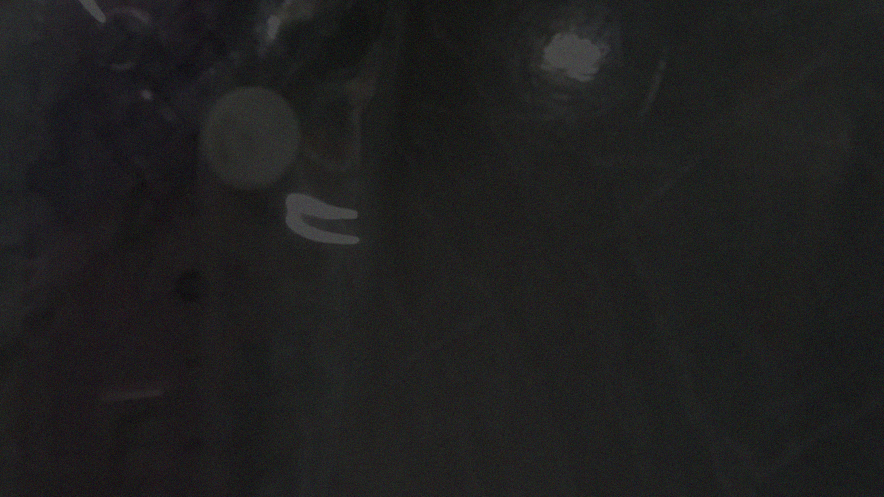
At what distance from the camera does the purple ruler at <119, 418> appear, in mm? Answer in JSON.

{"answer_mm": 76}

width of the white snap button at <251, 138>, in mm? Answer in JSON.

{"answer_mm": 15}

